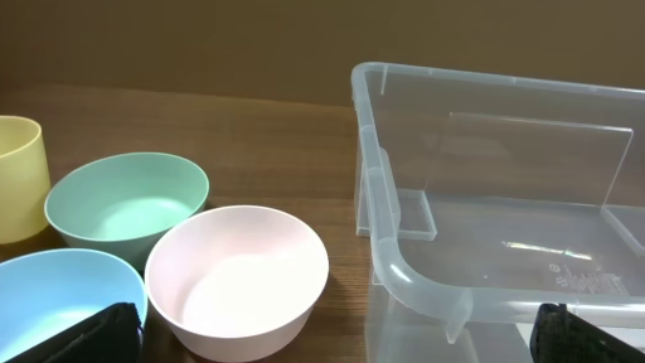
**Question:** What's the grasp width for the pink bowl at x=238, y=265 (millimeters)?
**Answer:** around 115 mm

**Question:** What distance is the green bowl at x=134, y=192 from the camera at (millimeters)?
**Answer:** around 376 mm

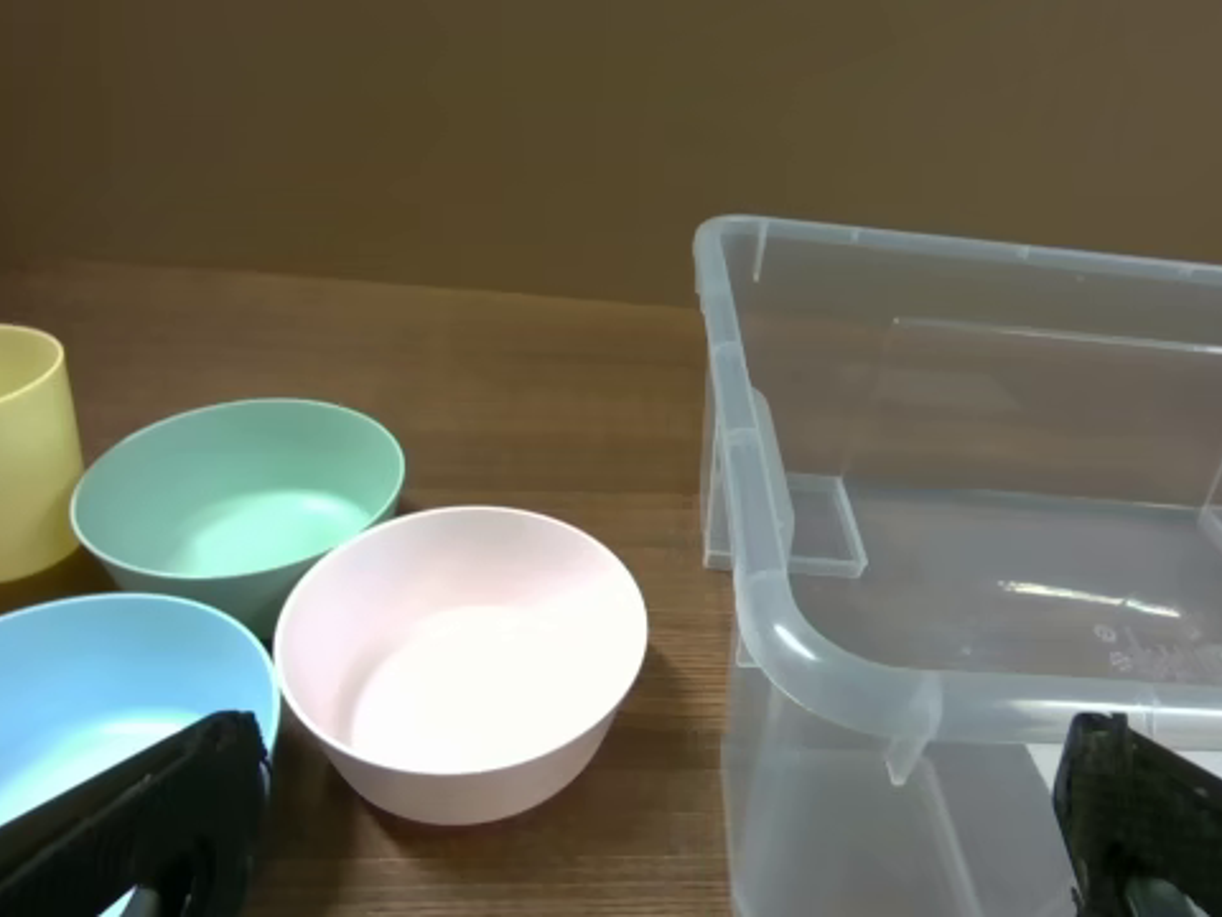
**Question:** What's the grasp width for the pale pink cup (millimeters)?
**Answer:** around 114 mm

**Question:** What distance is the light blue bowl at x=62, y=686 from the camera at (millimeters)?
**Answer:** around 263 mm

